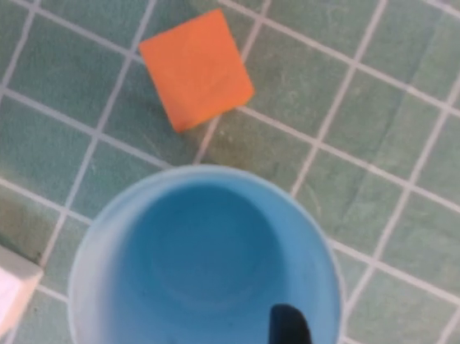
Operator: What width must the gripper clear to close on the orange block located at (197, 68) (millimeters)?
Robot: Something like 35 millimeters.
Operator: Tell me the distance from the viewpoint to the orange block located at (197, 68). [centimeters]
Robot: Maybe 19.4 centimeters.
